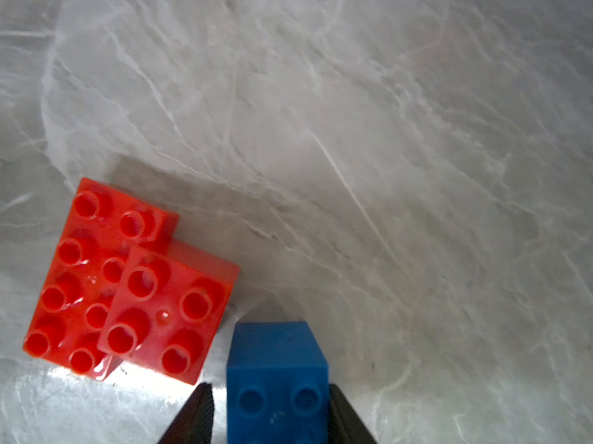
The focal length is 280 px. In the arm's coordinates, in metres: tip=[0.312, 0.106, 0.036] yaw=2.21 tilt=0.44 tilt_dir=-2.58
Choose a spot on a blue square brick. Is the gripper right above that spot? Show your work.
Blue square brick: pixel (276, 405)
Going straight down, the gripper lands at: (268, 399)
Gap right in the image ≈ 0.002 m
Gap up in the image ≈ 0.006 m, ignoring height (the point only appears below the landing spot because of the viewpoint)
Image right, in the arm's axes = (cos(yaw), sin(yaw)) = (cos(2.21), sin(2.21)) = (-0.597, 0.803)
Image up, in the arm's axes = (-sin(yaw), cos(yaw)) = (-0.803, -0.597)
Move = gap right × image right + gap up × image up = 0.002 × (-0.597, 0.803) + 0.006 × (-0.803, -0.597) = (-0.006, -0.002) m
Goal = tip + move = (0.312, 0.106) + (-0.006, -0.002) = (0.306, 0.104) m
Distance to move = √((-0.006)² + (-0.002)²) = 0.006 m
Lined up (within 0.02 m)? 0.006 < 0.02, so yes
